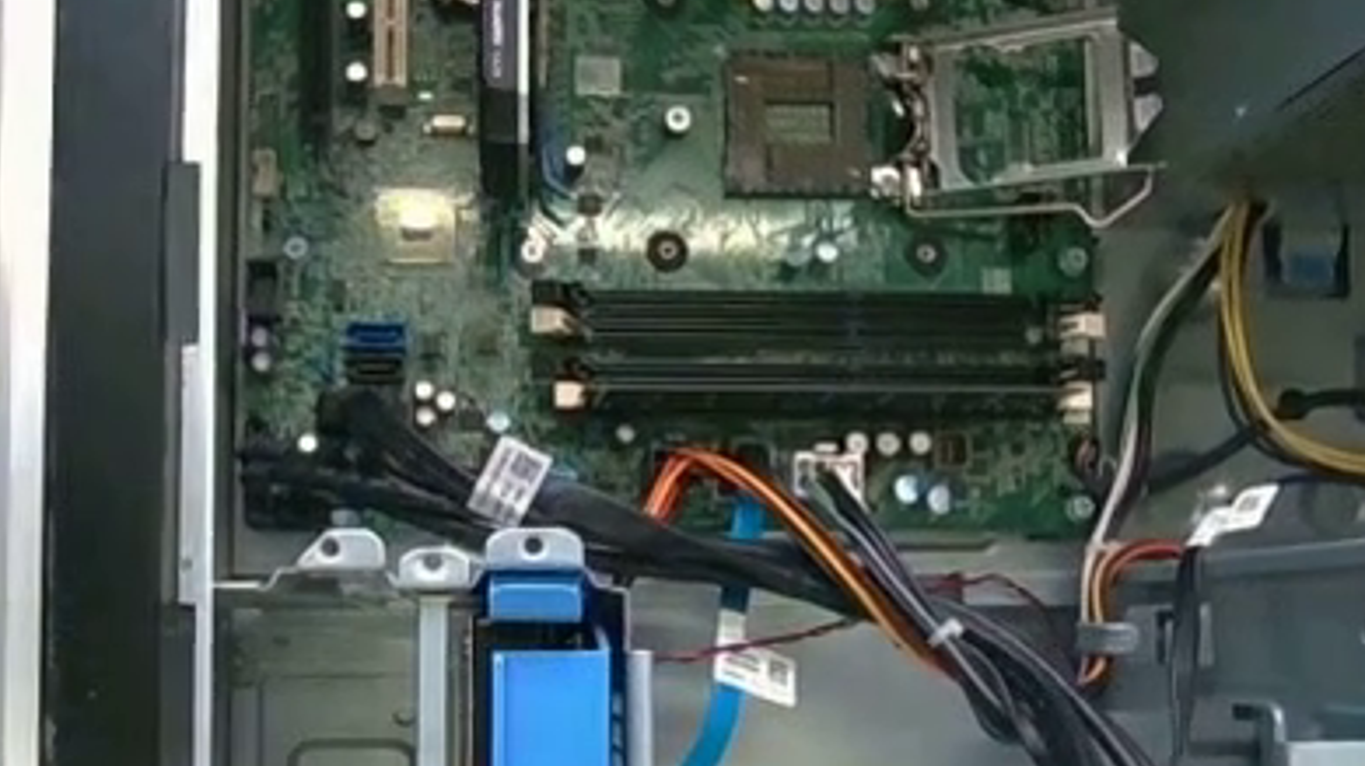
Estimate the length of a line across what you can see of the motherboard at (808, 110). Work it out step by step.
Physical size ≈ 24.7 cm
Opposite edges: (251, 96), (1126, 118)
Size in pixels = √((1126 - 251)² + (118 - 96)²) = 875 px
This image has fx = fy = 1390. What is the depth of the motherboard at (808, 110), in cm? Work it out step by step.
Distance = focal length × physical size / size in pixels = 1390 × 24.7 / 875 = 39.2 cm
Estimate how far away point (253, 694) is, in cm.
40.1
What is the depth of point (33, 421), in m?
0.41
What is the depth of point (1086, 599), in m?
0.39
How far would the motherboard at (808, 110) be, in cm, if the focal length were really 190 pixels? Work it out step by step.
Distance = focal length × physical size / size in pixels = 190 × 24.7 / 875 = 5.4 cm
